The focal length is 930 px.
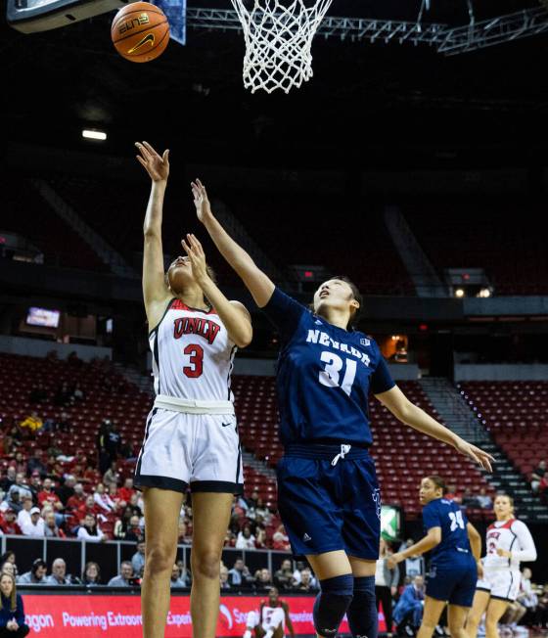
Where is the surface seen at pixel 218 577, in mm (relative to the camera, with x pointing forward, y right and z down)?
(5145, -305, 1428)

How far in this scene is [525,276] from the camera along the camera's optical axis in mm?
32812

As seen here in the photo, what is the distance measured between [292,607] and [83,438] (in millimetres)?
10065

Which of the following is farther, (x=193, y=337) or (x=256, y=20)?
(x=256, y=20)

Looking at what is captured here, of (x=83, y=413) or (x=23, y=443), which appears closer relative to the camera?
(x=23, y=443)

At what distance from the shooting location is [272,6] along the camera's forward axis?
21.6 meters

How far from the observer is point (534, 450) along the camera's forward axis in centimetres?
2830

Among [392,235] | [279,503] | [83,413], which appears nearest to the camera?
[279,503]

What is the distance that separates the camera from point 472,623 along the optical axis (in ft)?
37.5

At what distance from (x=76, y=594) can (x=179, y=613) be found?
1.90 metres

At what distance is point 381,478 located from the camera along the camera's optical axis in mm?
26766

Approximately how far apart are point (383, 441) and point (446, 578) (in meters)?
19.2

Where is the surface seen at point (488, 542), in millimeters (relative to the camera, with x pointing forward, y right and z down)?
(11312, 2607, 2713)

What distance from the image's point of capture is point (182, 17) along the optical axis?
1869 centimetres

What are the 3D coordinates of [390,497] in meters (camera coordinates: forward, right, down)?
(25.69, 3.22, 4.92)

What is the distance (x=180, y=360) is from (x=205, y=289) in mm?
507

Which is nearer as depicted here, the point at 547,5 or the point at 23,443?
the point at 547,5

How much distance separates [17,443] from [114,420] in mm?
5738

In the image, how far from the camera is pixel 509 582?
36.2 ft

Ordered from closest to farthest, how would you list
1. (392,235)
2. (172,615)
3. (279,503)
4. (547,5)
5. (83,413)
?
(279,503), (172,615), (547,5), (83,413), (392,235)

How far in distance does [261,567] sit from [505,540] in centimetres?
743

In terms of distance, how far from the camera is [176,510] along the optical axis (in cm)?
503

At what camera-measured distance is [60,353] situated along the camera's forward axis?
3003 centimetres
